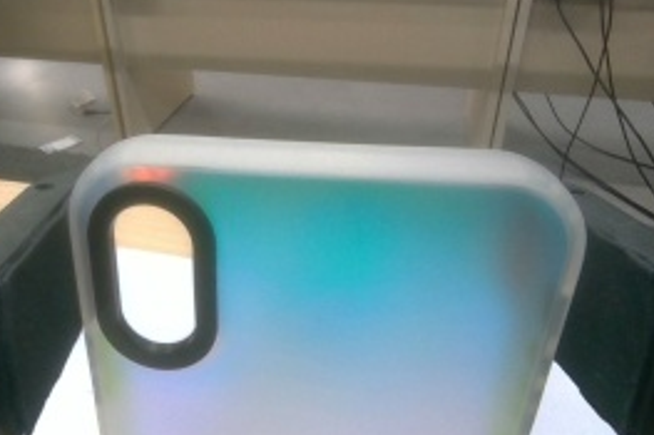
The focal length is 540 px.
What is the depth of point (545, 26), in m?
1.380
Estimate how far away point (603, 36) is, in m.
1.327
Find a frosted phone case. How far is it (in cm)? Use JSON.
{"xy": [322, 321], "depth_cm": 8.0}
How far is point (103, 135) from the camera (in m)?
2.088
